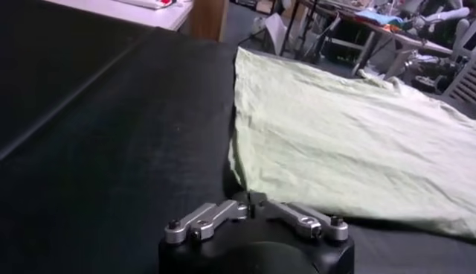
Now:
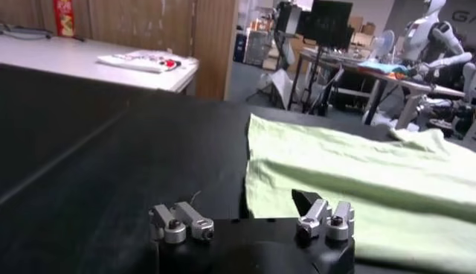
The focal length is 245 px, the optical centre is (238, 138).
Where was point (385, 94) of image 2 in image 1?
[378, 47]
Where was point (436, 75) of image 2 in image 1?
[430, 30]
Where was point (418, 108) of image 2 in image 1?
[406, 63]
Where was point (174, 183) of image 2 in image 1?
[187, 113]
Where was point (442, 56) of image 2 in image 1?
[441, 9]
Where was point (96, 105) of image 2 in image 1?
[101, 40]
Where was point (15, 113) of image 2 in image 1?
[27, 43]
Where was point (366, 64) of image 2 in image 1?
[363, 13]
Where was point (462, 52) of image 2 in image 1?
[460, 6]
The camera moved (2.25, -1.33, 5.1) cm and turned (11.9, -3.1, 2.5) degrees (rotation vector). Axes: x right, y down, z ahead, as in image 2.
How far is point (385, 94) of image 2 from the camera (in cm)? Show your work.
Match in image 1: (378, 47)
Lens distortion: small
With the camera's turn undone = (378, 47) rotated by (-11.9, 3.1, -2.5) degrees = (385, 94)
Disparity in x = 385 − 385 = 0 px, too small to triangulate
Depth by eye ≈ 323.4 cm
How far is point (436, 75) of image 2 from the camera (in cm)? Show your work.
Match in image 1: (430, 30)
Lens distortion: small
With the camera's turn undone = (430, 30) rotated by (-11.9, 3.1, -2.5) degrees = (434, 75)
Disparity in x = 434 − 436 = -2 px, too small to triangulate
Depth by eye ≈ 238.8 cm
